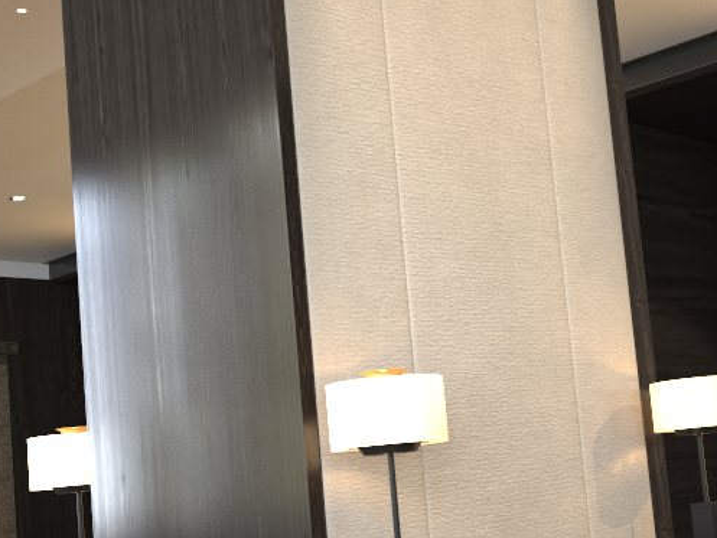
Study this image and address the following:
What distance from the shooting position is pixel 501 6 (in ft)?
17.6

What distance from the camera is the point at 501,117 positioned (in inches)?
206

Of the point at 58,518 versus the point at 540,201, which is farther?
the point at 58,518

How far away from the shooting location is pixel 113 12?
16.7 ft

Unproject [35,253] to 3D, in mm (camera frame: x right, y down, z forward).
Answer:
(-4062, -186, 16700)

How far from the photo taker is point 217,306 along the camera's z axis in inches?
178

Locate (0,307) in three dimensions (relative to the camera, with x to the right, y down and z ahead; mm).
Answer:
(-4541, 513, 16861)

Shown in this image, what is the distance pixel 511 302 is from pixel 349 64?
45.1 inches

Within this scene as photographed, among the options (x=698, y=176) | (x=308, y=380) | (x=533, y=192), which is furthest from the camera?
(x=698, y=176)

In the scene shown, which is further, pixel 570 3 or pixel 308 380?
pixel 570 3

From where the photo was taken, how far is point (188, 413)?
4.62m

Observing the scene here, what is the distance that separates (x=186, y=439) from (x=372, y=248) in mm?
950

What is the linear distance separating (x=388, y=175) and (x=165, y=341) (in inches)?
40.0

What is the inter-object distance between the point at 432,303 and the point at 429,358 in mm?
210

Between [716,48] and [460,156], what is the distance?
596 cm

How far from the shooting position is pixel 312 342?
431cm

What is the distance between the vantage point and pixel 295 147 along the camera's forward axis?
4.42 metres

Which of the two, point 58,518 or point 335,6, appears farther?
point 58,518

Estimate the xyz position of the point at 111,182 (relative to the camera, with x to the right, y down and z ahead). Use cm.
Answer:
(-94, -33, 505)

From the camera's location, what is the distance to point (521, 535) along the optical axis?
485 centimetres

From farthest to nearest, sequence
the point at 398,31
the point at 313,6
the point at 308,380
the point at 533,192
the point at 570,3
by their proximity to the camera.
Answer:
1. the point at 570,3
2. the point at 533,192
3. the point at 398,31
4. the point at 313,6
5. the point at 308,380

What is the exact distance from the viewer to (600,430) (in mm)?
5328

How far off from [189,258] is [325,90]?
773 millimetres
